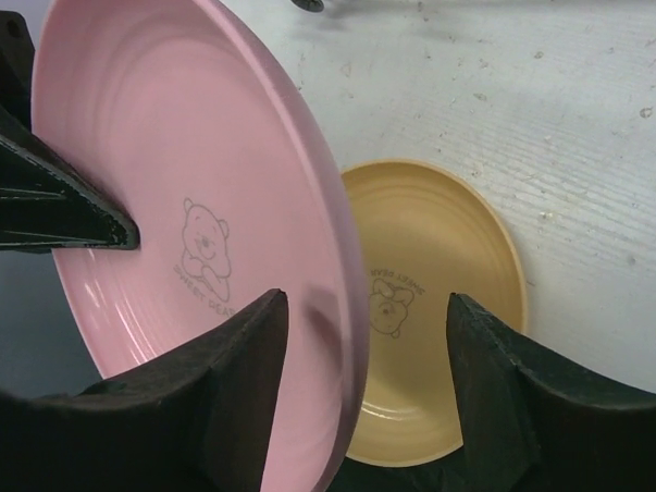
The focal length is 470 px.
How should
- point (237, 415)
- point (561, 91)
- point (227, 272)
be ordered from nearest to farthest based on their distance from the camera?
point (237, 415), point (227, 272), point (561, 91)

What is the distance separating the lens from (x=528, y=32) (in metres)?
0.302

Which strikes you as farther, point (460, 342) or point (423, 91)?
point (423, 91)

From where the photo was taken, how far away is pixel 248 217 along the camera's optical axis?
0.565ft

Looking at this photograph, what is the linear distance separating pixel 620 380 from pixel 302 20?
378mm

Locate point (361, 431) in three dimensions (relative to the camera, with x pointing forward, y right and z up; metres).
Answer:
(0.320, 0.023, -0.125)

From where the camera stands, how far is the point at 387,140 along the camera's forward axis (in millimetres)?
356

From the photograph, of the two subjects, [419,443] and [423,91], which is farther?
[423,91]

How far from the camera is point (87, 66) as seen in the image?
19.7 cm

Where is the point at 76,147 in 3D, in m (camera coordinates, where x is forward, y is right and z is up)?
(0.226, -0.114, 0.045)

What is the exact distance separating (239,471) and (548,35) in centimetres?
31.4

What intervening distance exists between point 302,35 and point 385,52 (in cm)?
9.4

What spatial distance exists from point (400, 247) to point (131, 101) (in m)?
0.196

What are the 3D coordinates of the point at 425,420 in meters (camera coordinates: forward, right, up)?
(0.295, 0.062, -0.111)

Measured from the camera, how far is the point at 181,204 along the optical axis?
7.86 inches

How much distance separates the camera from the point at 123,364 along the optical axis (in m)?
0.240

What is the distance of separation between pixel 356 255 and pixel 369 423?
0.237 meters

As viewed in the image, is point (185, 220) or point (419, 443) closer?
point (185, 220)

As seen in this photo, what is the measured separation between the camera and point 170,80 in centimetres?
18.1

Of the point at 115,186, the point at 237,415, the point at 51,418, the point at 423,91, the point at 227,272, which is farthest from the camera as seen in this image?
the point at 423,91

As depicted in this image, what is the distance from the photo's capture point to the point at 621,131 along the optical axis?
0.858 feet

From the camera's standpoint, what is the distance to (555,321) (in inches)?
10.65
